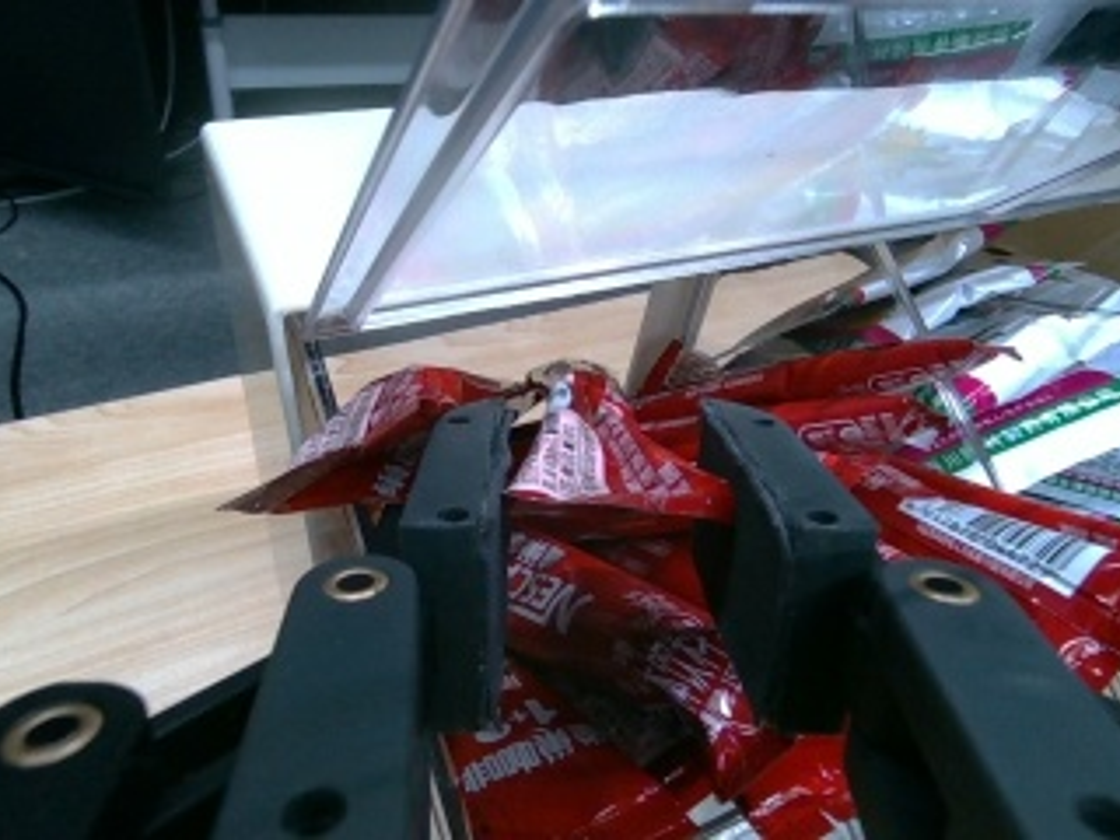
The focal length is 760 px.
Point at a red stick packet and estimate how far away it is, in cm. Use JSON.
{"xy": [603, 484], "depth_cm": 8.9}
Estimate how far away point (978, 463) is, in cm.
16.7
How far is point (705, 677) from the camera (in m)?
0.091
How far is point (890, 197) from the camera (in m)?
0.165
